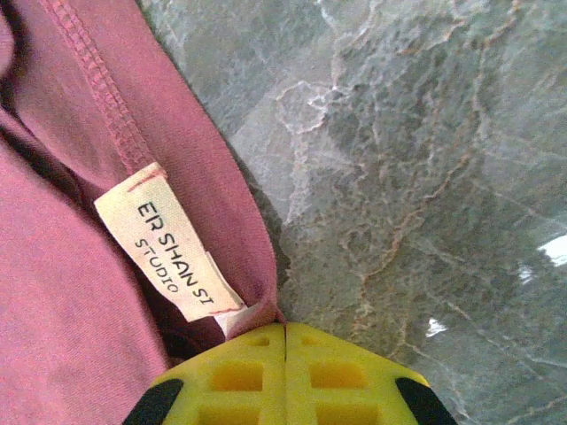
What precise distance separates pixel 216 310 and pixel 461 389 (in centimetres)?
6.4

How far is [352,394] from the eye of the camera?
0.059m

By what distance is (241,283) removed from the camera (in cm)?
9.0

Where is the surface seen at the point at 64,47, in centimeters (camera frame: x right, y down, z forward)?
(-5.6, -4.1, 8.6)

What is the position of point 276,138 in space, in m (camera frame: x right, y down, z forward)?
(-0.002, -0.016, 0.077)

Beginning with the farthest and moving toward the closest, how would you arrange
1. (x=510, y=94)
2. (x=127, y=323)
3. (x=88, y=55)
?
1. (x=127, y=323)
2. (x=88, y=55)
3. (x=510, y=94)

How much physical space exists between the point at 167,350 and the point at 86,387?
40 mm

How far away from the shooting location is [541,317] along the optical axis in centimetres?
7.1

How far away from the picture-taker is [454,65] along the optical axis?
62 mm

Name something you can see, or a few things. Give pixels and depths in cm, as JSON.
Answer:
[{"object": "cream neck label", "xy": [164, 239], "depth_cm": 9.0}, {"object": "collar hem", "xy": [248, 257], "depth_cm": 8.7}]

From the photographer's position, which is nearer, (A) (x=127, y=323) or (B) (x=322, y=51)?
(B) (x=322, y=51)

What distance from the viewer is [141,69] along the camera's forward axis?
8.1 cm

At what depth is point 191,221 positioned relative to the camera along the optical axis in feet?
0.292

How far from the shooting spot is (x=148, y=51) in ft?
0.260

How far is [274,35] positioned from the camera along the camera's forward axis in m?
0.070

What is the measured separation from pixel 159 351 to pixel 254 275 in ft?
0.143

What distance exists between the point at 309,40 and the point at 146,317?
8.8 centimetres

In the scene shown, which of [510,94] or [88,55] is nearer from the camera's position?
[510,94]
